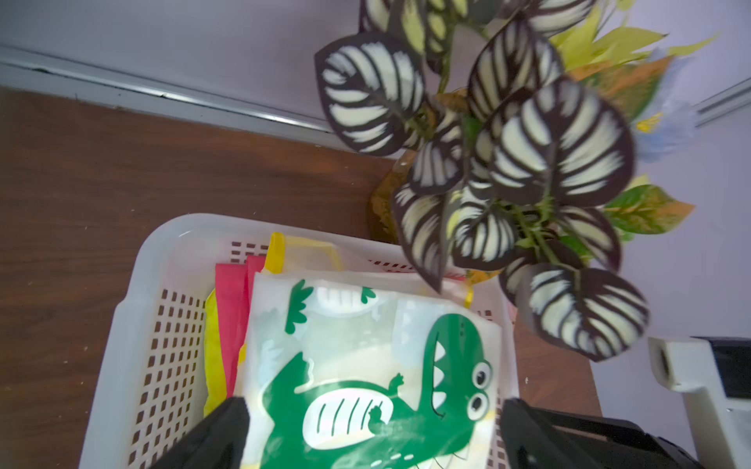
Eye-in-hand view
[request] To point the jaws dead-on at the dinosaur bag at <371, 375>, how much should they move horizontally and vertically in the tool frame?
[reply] left: 3 millimetres; down: 78 millimetres
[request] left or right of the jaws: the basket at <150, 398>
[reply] left
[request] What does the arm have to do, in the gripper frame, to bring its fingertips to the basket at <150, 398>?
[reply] left: 145 millimetres; down: 64 millimetres; forward: 49 millimetres
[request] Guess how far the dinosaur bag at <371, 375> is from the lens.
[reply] roughly 198 millimetres
